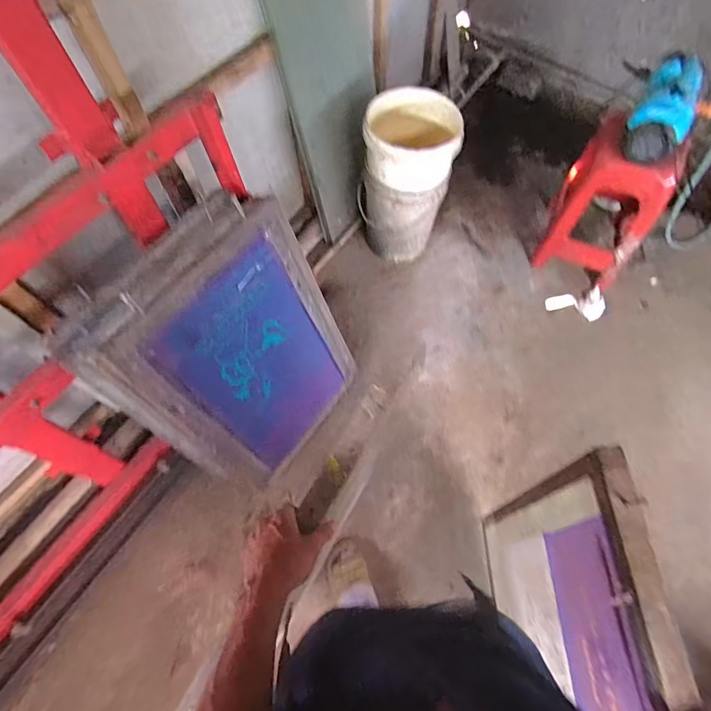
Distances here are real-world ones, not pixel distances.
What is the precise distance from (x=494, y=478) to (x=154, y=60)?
1449 mm

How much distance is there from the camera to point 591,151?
1467 millimetres

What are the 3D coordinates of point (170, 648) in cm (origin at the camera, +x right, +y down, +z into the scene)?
(-49.8, 78.7, 117.0)

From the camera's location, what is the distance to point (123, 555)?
1.235 m

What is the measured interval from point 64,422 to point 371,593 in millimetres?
1050

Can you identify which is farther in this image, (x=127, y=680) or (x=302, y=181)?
(x=302, y=181)

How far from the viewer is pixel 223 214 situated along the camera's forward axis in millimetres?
997

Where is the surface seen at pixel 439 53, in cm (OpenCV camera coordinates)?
(38.1, -137.0, 196.4)

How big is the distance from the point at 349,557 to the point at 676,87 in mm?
1547

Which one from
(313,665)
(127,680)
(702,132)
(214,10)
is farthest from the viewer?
(702,132)

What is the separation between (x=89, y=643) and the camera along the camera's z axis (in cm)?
116.8

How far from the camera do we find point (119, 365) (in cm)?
83.8

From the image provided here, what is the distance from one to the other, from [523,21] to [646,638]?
2472 millimetres

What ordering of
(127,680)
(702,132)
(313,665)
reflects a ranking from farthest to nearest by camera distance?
(702,132)
(127,680)
(313,665)

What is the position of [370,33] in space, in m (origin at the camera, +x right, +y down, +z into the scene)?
(0.053, -1.122, 1.513)

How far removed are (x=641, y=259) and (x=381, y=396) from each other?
1.552 meters

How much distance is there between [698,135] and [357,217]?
115.7cm

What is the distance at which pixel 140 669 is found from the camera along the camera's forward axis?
1186 millimetres

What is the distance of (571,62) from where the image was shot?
199.4 centimetres

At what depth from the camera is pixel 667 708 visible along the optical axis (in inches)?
18.29

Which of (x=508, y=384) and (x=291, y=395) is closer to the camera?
(x=291, y=395)

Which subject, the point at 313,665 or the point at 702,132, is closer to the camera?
the point at 313,665

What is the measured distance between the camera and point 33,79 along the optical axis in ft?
2.274
